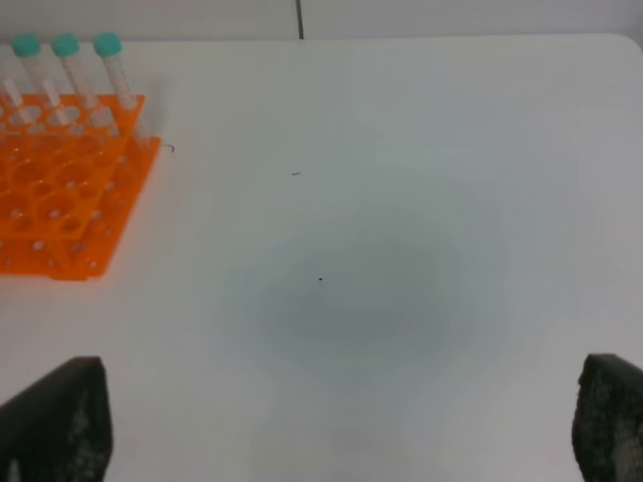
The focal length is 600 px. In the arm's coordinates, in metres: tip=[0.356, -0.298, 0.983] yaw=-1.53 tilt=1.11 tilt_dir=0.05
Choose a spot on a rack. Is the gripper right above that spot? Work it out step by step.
Rack: pixel (61, 191)
Spot straight below the gripper: below the image
Error right in the image ~ -0.209 m
Error up in the image ~ 0.293 m
Image right, in the arm's axes = (cos(yaw), sin(yaw)) = (cos(-1.53), sin(-1.53)) = (0.041, -0.999)
Image up, in the arm's axes = (-sin(yaw), cos(yaw)) = (0.999, 0.041)
Move = error right * image right + error up * image up = -0.209 * (0.041, -0.999) + 0.293 * (0.999, 0.041) = (0.284, 0.221) m
Target = tip + move = (0.356, -0.298) + (0.284, 0.221) = (0.640, -0.077) m
Length of the move = sqrt(0.284**2 + 0.221**2) = 0.360 m
Lined up (within 0.02 m)? 0.360 >= 0.02, so no
